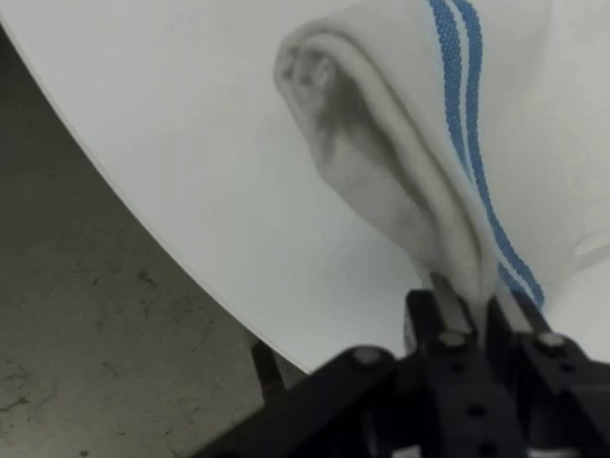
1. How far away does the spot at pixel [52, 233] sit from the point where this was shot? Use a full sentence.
The camera's distance to the spot at pixel [52, 233] comes out to 1055 millimetres.
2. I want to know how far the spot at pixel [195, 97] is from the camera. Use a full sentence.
The spot at pixel [195, 97] is at a depth of 268 millimetres.
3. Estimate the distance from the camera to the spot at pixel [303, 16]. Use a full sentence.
Seen from the camera, the spot at pixel [303, 16] lies at a depth of 266 millimetres.
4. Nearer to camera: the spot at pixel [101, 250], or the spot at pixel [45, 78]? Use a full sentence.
In the comparison between the spot at pixel [101, 250] and the spot at pixel [45, 78], the closer to the camera is the spot at pixel [45, 78].
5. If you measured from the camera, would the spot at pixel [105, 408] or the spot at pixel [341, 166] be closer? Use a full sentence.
When the spot at pixel [105, 408] and the spot at pixel [341, 166] are compared by distance to the camera, the closer is the spot at pixel [341, 166].
